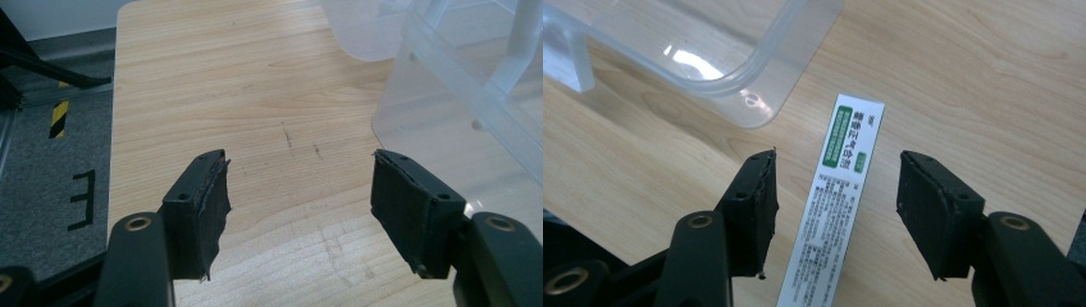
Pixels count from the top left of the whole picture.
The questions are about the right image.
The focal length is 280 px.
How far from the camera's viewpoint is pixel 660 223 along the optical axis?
241 millimetres

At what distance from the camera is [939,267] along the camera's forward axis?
0.074m

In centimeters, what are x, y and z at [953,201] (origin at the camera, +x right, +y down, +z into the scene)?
(3.5, 1.2, 7.0)

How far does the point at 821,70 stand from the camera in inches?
10.38

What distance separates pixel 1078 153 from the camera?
0.791 feet

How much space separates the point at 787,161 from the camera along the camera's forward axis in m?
0.248

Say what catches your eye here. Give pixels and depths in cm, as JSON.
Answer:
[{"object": "carton", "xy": [840, 192], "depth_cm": 15.0}]

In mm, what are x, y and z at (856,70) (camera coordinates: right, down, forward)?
(40, -78, 262)

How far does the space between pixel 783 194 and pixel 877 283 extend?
0.107 meters

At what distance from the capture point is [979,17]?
0.268m

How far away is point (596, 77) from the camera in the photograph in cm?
27.0

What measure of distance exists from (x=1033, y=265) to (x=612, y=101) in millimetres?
324

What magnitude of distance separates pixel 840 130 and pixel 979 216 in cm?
9.6

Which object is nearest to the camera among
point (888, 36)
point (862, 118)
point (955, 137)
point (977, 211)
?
point (977, 211)

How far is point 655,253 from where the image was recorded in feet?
0.777

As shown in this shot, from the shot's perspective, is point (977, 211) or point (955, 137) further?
point (955, 137)

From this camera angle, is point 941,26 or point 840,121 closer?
point 840,121

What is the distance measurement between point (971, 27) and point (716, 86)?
0.813 feet
